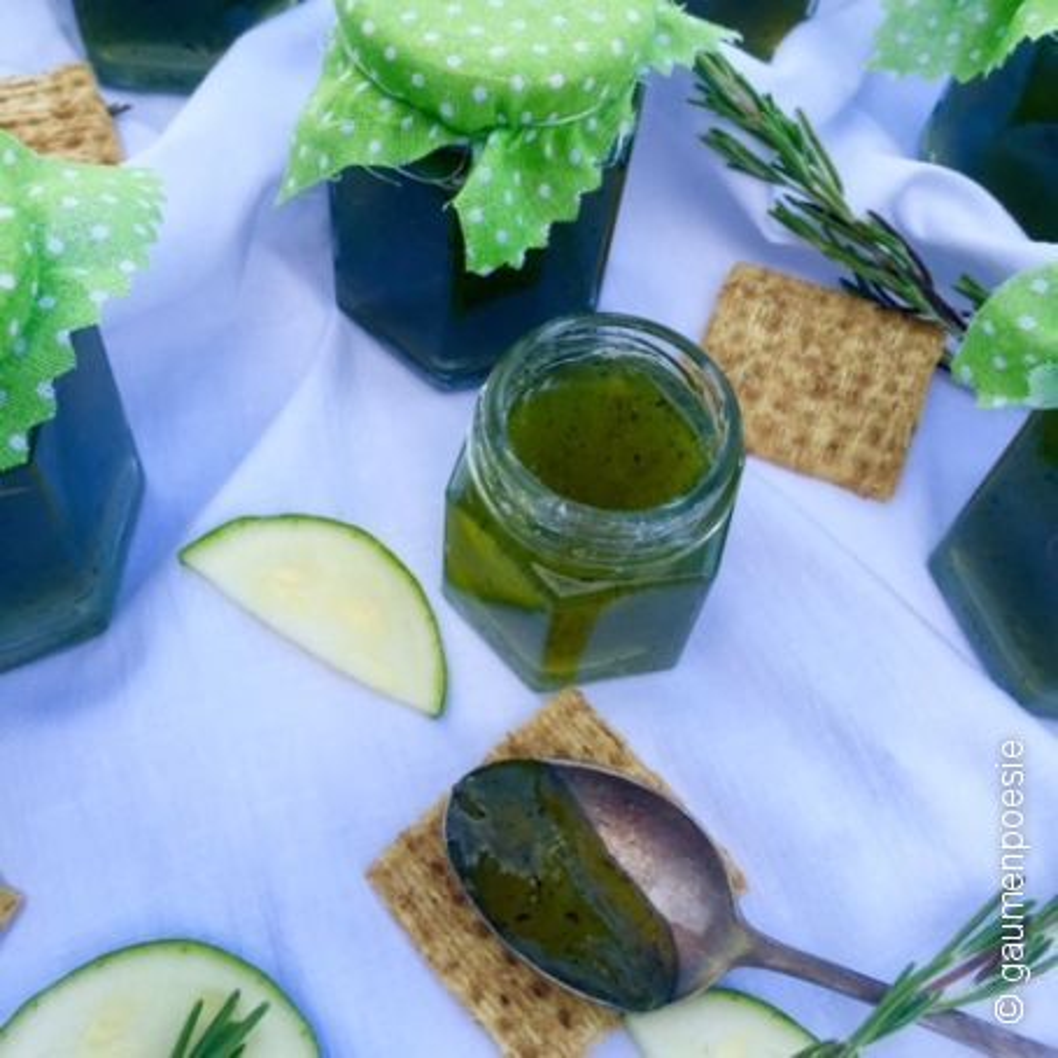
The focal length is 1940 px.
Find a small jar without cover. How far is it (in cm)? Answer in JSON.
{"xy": [595, 502], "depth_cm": 34.6}
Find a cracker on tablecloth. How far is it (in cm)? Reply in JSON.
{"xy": [823, 376], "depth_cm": 39.9}
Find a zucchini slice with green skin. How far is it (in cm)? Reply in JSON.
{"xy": [332, 600], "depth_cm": 36.8}
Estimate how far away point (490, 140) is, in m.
0.333
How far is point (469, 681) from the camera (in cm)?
36.8
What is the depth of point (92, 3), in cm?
39.6
